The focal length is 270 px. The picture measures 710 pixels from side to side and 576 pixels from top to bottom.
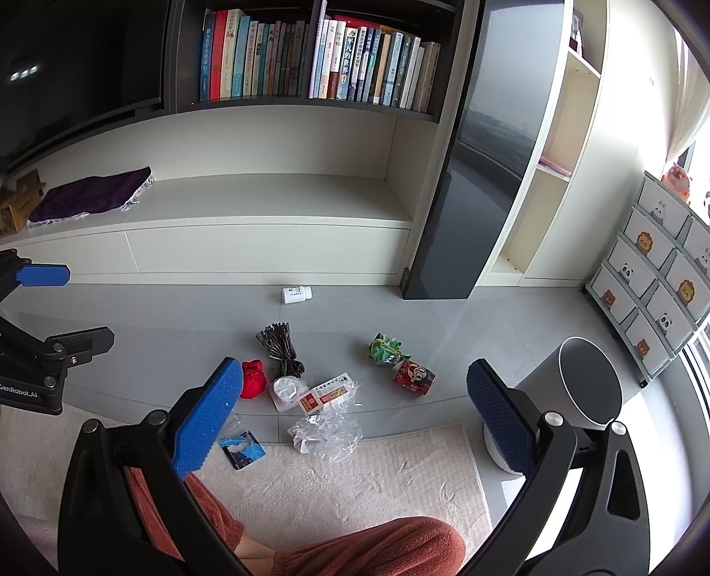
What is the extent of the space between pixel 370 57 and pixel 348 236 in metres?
0.491

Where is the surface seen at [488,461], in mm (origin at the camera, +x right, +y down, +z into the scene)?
(317, 415, 491)

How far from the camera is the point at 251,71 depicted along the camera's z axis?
535mm

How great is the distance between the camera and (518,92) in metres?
0.446

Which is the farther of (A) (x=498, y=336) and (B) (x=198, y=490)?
(A) (x=498, y=336)

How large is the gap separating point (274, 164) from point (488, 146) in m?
0.718

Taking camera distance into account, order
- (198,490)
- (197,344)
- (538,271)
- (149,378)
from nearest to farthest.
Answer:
(198,490) → (149,378) → (197,344) → (538,271)

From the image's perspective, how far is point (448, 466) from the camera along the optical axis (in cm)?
47.9

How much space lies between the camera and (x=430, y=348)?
737 mm

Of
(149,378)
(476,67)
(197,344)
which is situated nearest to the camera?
(476,67)

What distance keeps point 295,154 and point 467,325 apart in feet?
2.722

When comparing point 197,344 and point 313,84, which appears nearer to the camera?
point 313,84

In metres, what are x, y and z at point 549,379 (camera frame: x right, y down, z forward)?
(0.364, 0.176, 0.395)

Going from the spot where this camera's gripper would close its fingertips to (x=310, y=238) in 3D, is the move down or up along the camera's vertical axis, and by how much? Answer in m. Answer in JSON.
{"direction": "up", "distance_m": 0.167}

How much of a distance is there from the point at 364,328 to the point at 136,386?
653mm

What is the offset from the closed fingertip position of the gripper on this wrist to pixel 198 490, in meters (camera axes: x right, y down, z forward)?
(-0.264, 0.310, 0.177)

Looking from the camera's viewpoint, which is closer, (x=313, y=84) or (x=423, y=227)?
(x=313, y=84)

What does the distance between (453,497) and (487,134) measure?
0.825 meters

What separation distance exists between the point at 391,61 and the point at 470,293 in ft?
2.530

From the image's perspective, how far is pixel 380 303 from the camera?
0.845 meters

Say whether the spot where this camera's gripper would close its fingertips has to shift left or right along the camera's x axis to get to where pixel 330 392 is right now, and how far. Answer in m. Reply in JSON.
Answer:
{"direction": "left", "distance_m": 0.052}

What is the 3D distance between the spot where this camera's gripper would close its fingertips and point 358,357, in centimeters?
57.6

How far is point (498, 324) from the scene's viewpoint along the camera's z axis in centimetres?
84.3

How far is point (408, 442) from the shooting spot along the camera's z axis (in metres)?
0.520

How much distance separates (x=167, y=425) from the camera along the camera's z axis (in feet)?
0.210

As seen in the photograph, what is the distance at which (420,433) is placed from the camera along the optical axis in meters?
0.539

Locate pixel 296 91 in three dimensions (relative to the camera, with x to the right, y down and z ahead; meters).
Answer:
(-0.160, -0.534, 0.604)
